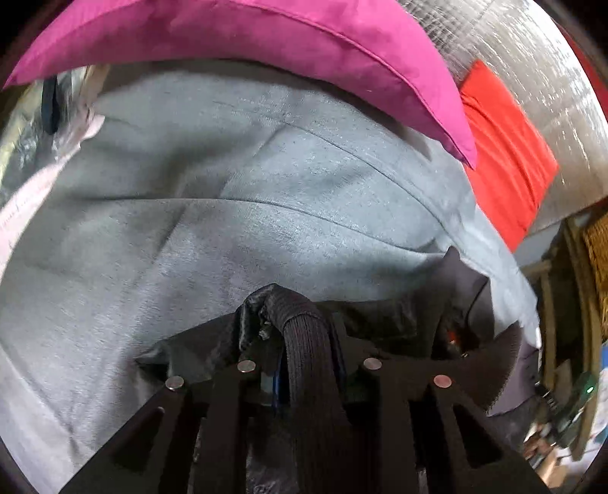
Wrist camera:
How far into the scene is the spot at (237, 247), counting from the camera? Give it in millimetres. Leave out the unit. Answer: 151
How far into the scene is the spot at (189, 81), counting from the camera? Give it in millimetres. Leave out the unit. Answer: 115
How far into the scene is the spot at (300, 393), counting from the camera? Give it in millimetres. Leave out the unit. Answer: 67
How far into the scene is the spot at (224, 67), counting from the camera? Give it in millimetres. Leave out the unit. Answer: 123
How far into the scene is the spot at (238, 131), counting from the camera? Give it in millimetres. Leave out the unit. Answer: 136
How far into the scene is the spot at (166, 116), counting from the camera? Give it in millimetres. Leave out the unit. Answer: 120
